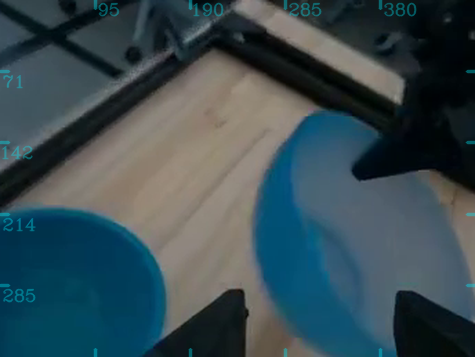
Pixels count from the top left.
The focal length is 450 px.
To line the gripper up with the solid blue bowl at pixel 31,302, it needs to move 20.1 centimetres left.
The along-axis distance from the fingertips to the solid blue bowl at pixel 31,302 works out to 19.3 centimetres.
